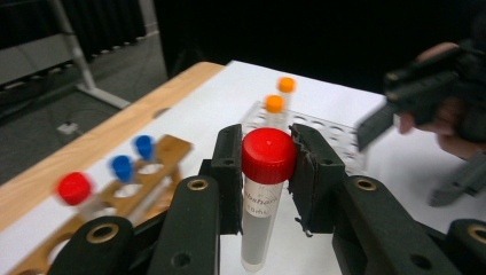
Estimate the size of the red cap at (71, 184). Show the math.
Physical span ≈ 2.1 cm
Opposite edges: (64, 175), (83, 200)
Span in the image = sqrt((83 - 64)^2 + (200 - 175)^2) = 31 px
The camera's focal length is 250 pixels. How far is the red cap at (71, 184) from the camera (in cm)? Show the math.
Depth = focal length * physical span / span in the image = 250 * 2.1 / 31 = 16.9 cm
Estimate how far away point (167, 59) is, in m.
1.501
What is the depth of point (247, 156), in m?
0.088
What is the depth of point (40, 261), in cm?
16.8
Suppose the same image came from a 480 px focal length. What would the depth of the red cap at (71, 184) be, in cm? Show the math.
Depth = focal length * physical span / span in the image = 480 * 2.1 / 31 = 32.5 cm
